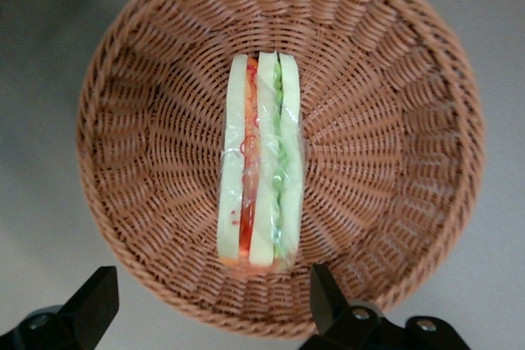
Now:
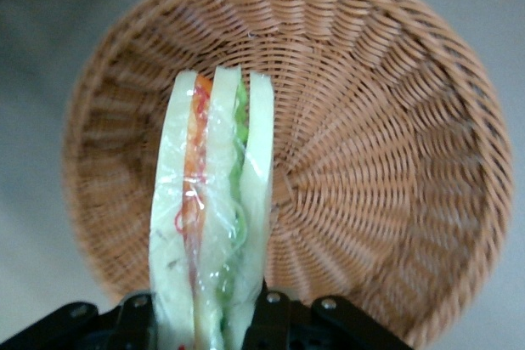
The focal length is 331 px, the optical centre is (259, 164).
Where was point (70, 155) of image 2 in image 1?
[87, 117]
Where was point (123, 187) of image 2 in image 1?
[133, 153]
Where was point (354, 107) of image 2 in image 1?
[351, 86]
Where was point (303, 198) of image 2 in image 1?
hidden
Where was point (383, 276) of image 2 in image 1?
[368, 240]
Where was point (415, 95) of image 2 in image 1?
[405, 77]
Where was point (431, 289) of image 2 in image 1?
[411, 248]
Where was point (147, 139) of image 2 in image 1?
[156, 109]
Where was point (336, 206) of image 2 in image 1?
[331, 175]
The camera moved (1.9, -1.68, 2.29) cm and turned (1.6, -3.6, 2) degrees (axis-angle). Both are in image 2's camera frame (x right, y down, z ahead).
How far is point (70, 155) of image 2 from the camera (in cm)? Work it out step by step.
In image 1: (87, 117)
Lens distortion: small
Without the rotation = (87, 117) rotated by (-1.6, 3.6, -2) degrees = (112, 133)
Disparity in x = 112 - 70 = 42 px
Pixels from centre = 112 - 259 = -147 px
Depth = (focal length * move right - pixels from centre * move ahead) / disparity = (331 * 1.9 - (-147) * 2.29) / 42 = (628.9 - (-336.63)) / 42 = 965.53 / 42 = 23.0 cm
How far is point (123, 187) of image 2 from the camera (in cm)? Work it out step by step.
In image 1: (133, 153)
Lens distortion: small
Without the rotation = (133, 153) rotated by (-1.6, 3.6, -2) degrees = (156, 166)
Disparity in x = 156 - 123 = 33 px
Pixels from centre = 156 - 259 = -103 px
Depth = (focal length * move right - pixels from centre * move ahead) / disparity = (331 * 1.9 - (-103) * 2.29) / 33 = (628.9 - (-235.87)) / 33 = 864.77 / 33 = 26.2 cm
